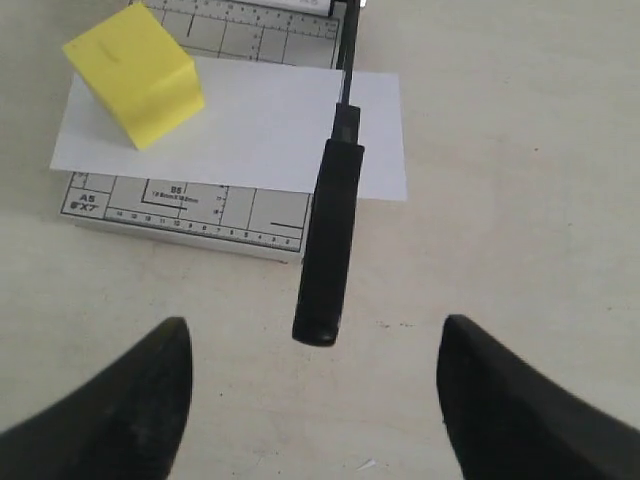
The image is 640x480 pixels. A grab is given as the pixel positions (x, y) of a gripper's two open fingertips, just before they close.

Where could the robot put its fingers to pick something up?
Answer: [[283, 228], [372, 245]]

